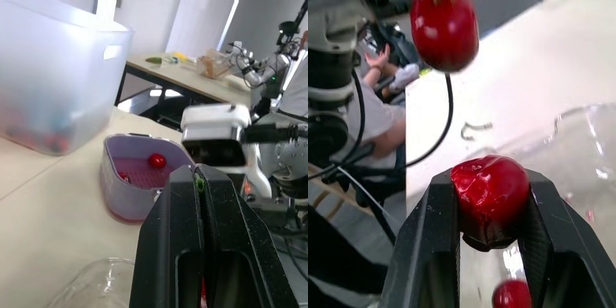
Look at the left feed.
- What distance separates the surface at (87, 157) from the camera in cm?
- 48.6 cm
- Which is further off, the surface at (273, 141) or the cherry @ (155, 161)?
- The cherry @ (155, 161)
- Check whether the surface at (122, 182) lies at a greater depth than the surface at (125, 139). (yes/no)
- No
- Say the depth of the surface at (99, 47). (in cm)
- 40.8 cm
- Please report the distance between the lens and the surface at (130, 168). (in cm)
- 44.5 cm
